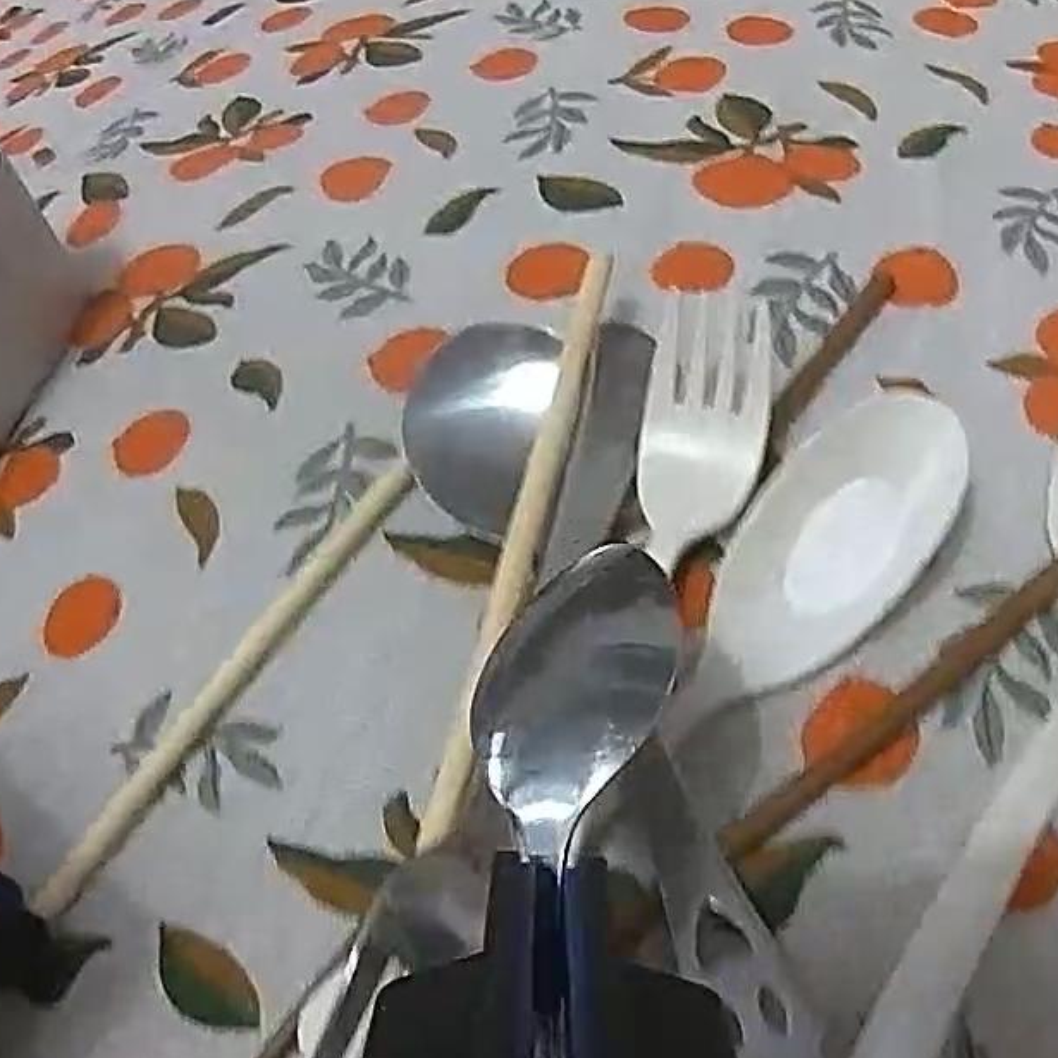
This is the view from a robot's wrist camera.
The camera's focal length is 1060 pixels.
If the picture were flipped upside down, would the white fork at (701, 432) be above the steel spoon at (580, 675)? no
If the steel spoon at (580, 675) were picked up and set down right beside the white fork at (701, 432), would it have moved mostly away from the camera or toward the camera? away from the camera
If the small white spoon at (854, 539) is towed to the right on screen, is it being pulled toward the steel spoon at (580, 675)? no
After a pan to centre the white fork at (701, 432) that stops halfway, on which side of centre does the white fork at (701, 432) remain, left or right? right
